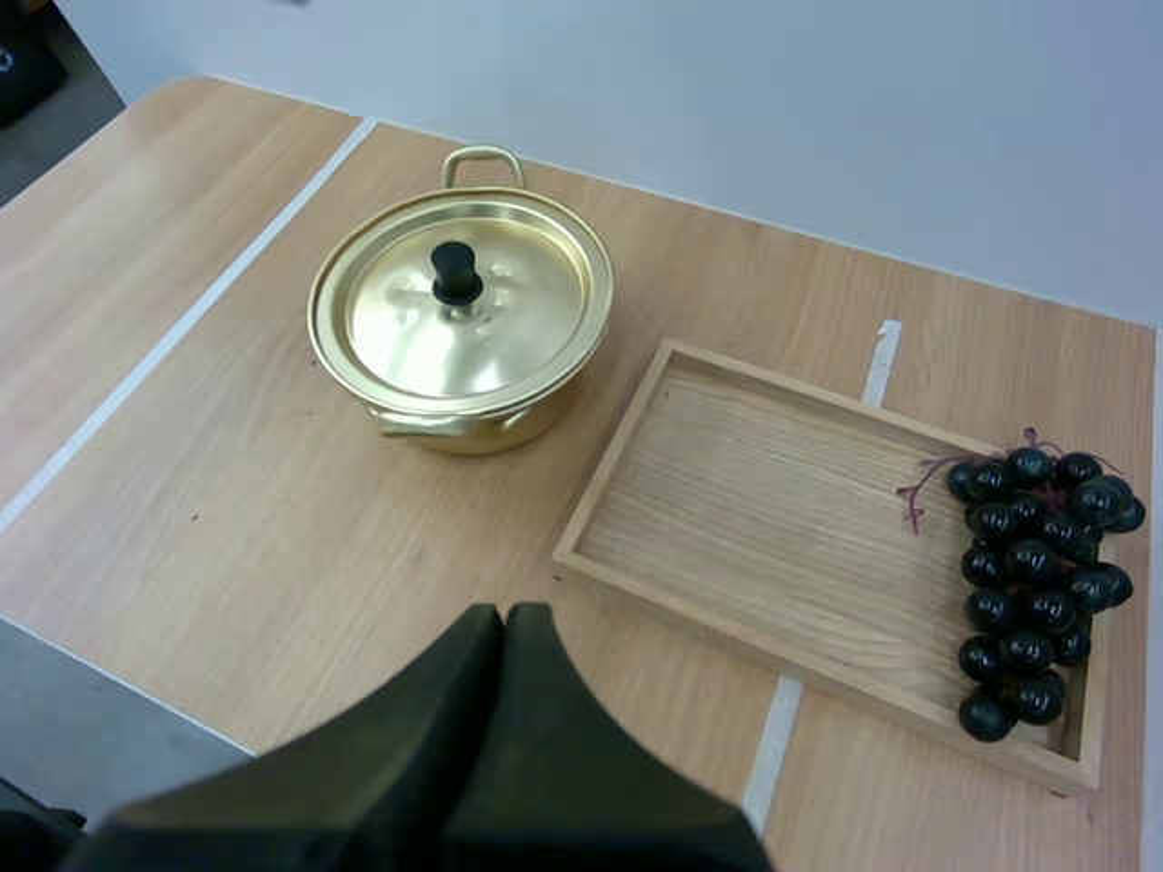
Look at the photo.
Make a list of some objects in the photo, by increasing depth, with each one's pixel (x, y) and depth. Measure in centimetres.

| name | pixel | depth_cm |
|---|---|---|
| black grape bunch | [1038, 516] | 34.0 |
| gold metal pot | [464, 320] | 37.9 |
| wooden tray | [756, 511] | 38.9 |

